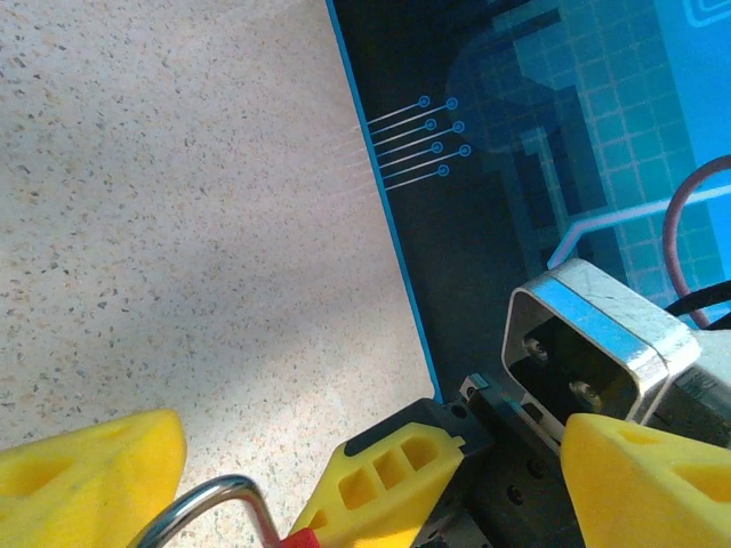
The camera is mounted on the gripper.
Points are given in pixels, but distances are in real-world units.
The Euclidean distance from point 559,50 to point 147,438 measures 70 cm.
Measured from the camera, point 259,335 is 31 cm away.
Point 559,50 sits 61 cm from the camera.
Measured from the camera, the farther of point 39,362 and point 136,24 is point 136,24.
The distance separating point 693,125 and point 136,24 is roughly 64 cm.
Relative to the camera, point 232,386 sits at a depth of 27 cm.
